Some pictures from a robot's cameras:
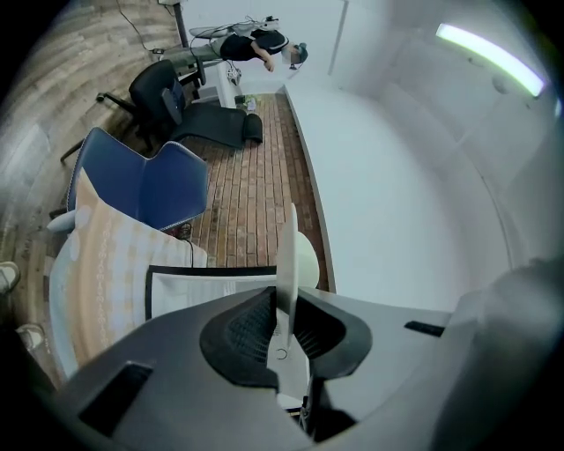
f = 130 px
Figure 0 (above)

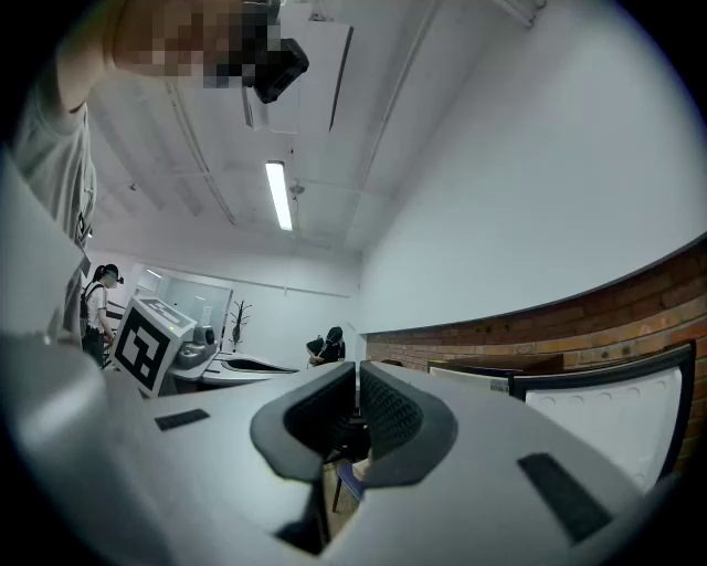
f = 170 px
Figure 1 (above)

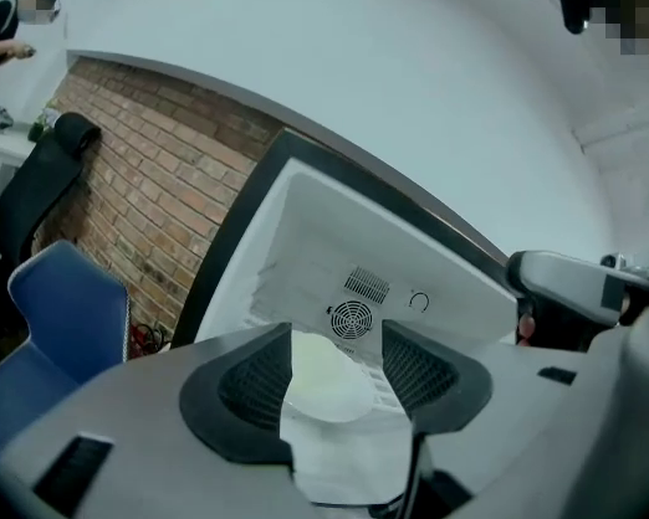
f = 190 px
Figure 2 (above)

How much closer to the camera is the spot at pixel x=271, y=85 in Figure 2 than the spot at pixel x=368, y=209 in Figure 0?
342 millimeters.
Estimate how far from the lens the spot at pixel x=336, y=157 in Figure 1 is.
1740 millimeters.
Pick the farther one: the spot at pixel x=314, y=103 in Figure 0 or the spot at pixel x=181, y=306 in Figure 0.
The spot at pixel x=314, y=103 in Figure 0.
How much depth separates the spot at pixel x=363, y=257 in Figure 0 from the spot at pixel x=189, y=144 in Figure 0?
443 millimeters.
